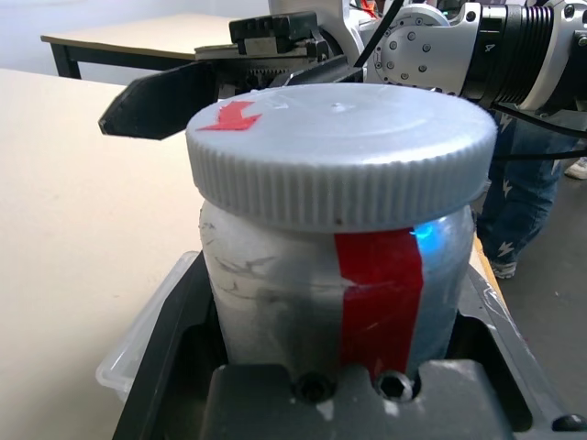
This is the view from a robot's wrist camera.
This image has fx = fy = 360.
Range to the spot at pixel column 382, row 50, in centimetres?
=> It's 25.6 cm away.
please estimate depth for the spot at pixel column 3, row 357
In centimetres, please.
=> Roughly 20.8 cm.
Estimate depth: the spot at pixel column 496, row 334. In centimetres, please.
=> Estimated at 7.4 cm.
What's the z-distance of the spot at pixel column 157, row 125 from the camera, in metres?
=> Depth: 0.188 m.
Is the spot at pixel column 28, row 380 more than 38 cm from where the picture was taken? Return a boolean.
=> False
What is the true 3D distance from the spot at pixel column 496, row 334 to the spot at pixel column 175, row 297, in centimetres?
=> Somewhere around 7.3 cm.
